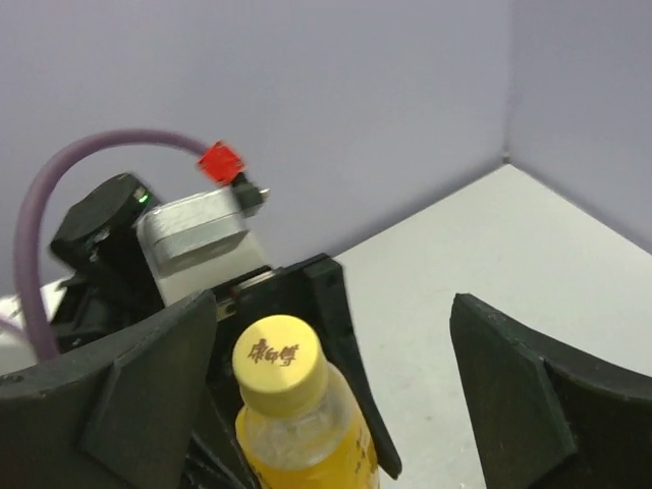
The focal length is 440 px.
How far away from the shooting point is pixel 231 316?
0.231 meters

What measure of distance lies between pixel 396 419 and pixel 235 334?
47.0 cm

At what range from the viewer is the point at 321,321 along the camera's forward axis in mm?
251

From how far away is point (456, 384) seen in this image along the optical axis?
64.2cm

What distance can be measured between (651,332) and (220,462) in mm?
663

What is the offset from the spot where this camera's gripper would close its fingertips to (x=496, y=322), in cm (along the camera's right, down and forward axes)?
(4.0, 0.1, -4.1)

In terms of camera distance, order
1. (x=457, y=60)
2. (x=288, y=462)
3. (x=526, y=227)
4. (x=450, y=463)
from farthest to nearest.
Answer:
(x=526, y=227) > (x=457, y=60) > (x=450, y=463) > (x=288, y=462)

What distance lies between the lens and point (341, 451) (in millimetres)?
167

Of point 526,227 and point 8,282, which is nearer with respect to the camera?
point 8,282

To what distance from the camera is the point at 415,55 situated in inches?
28.05

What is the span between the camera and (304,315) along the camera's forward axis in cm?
25.7

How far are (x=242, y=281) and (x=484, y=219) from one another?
0.704 metres

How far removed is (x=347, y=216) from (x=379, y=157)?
12.8cm

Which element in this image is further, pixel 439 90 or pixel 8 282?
pixel 439 90

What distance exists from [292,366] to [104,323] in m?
0.225

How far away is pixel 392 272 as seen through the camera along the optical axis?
816mm

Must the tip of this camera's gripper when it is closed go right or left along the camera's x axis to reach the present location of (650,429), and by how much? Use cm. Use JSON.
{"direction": "right", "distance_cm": 3.8}

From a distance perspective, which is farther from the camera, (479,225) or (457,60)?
(479,225)

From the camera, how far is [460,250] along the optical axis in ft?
2.671

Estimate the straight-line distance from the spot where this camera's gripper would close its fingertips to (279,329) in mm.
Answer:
22

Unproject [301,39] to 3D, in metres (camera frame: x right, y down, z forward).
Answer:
(-0.035, -0.289, 0.622)

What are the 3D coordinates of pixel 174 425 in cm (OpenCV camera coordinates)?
(-3.8, 4.6, 11.3)

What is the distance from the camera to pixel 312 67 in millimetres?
652

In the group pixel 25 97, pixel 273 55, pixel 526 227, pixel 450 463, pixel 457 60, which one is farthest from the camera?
pixel 526 227

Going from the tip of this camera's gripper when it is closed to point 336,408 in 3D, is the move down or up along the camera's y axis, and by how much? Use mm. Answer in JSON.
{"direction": "down", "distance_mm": 42}

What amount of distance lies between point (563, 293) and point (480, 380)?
0.676 m

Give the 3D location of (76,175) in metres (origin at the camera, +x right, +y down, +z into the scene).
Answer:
(-0.333, -0.092, 0.599)
